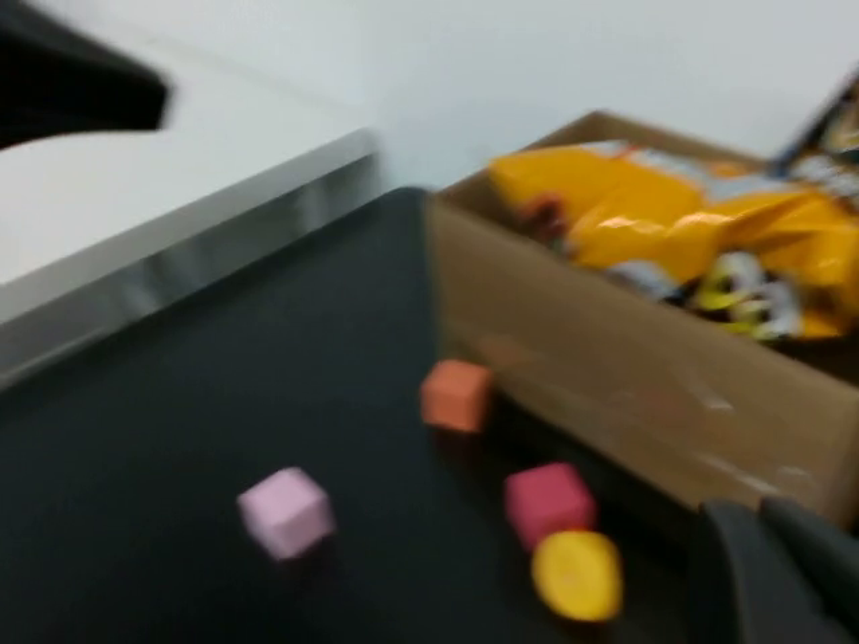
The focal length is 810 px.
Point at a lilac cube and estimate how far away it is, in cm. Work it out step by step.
Position in the image: (285, 509)
Edges: (253, 536), (322, 490)
Size in pixels = √((322 - 253)² + (536 - 490)²) = 83 px
Actual size ≈ 5.2 cm
Depth = focal length × actual size / size in pixels = 810 × 5.2 / 83 = 50.7 cm
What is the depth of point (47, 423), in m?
0.56
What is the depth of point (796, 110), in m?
0.60
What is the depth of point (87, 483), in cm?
52.6
